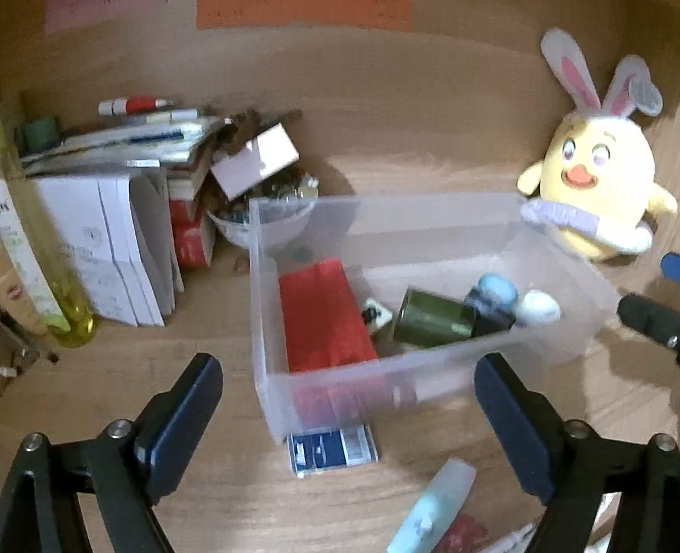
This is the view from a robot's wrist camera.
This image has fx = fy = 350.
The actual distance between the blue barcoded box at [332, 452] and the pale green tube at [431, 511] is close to 6.9 cm.
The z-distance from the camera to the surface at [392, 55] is 29.6 cm.
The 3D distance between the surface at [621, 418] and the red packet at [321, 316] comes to 26.3 cm.
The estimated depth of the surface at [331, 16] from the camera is 26.1 cm.
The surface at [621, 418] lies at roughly 19.6 cm from the camera.
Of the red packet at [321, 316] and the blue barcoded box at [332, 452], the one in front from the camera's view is the blue barcoded box.
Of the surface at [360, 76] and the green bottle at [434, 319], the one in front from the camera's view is the green bottle at [434, 319].
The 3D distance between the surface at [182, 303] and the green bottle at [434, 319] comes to 20.8 cm.
